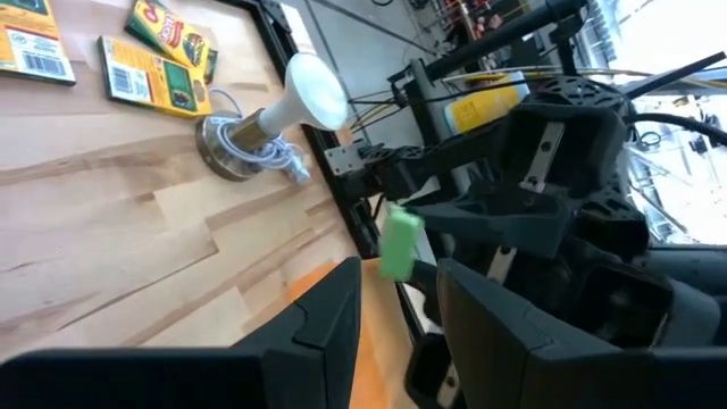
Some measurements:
<question>Compute the depth of the point at [451, 333] in camera coordinates. Use centimeters.</question>
<answer>9.4</answer>
<question>Compute the depth of the point at [323, 357] in camera coordinates. Use centimeters.</question>
<answer>5.8</answer>
<question>Compute the depth of the point at [372, 28] in camera coordinates. Use centimeters.</question>
<answer>398.8</answer>
<question>Compute the depth of the point at [3, 270] in camera coordinates. Use centimeters.</question>
<answer>26.6</answer>
<question>Compute the depth of the point at [450, 84] in camera coordinates. Use centimeters.</question>
<answer>106.9</answer>
